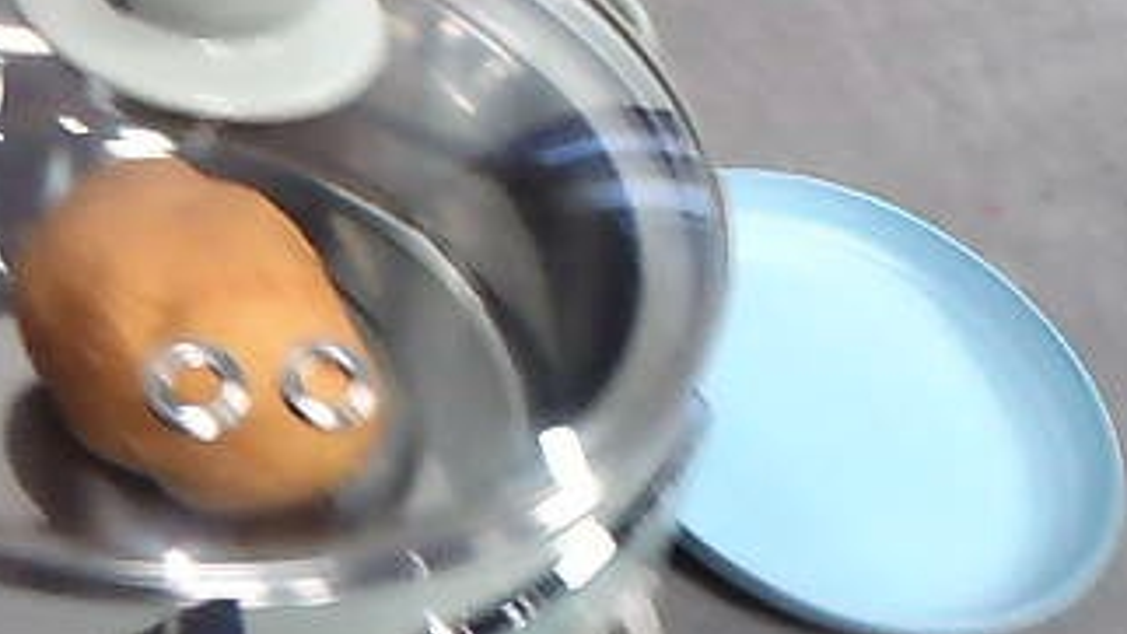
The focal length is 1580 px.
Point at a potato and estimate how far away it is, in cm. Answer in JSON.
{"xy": [155, 257], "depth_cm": 36.2}
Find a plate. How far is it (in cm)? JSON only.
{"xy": [911, 474], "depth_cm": 54.1}
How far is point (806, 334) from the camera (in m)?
0.570
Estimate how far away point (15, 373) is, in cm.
40.3
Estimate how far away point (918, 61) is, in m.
0.745
